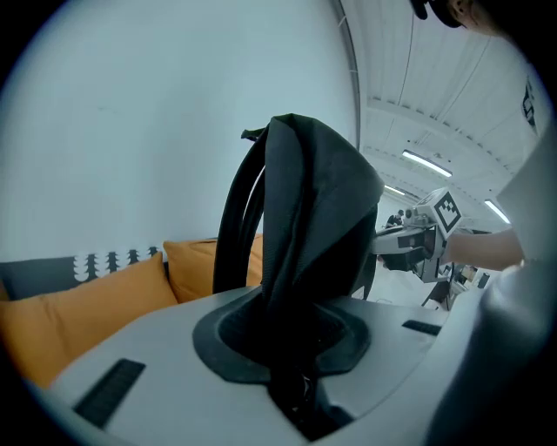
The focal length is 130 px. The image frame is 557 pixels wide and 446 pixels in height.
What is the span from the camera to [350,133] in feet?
7.153

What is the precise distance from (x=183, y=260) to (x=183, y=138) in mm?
396

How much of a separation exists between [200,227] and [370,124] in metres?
3.673

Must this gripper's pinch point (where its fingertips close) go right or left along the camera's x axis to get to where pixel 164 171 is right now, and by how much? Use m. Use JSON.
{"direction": "left", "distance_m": 0.376}

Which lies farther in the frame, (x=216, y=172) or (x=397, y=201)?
(x=397, y=201)

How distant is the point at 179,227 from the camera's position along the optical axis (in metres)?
0.442

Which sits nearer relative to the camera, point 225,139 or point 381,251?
point 381,251

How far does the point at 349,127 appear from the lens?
75.12 inches

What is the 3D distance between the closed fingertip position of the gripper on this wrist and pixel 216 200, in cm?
53.8

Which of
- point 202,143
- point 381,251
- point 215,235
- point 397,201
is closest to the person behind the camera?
point 381,251

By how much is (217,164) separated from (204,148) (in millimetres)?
81

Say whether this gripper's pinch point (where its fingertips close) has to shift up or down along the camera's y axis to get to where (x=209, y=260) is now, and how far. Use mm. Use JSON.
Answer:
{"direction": "down", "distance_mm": 75}

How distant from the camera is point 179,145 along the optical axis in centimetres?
33.3

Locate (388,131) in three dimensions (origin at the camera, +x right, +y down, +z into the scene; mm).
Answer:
(2452, -2034, 2077)

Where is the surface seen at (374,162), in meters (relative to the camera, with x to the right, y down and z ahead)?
(3.309, -2.057, 3.738)

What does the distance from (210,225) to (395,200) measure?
7268mm

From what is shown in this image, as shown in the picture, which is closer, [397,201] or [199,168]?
[199,168]

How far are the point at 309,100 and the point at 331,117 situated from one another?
580 mm

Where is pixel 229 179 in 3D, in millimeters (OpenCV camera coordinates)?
(-223, -193, 555)

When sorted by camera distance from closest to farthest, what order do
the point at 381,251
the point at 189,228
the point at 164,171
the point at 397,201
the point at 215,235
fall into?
1. the point at 381,251
2. the point at 164,171
3. the point at 189,228
4. the point at 215,235
5. the point at 397,201

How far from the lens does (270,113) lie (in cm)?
56.6

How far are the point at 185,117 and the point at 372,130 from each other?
12.355ft

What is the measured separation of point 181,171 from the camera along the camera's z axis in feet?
1.230

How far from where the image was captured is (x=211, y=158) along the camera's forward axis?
1.467 feet

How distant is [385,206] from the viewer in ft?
16.180

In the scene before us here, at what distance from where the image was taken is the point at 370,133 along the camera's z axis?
2544mm

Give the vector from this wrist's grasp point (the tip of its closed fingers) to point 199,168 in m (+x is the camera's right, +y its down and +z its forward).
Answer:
(-0.302, -0.251, 0.316)
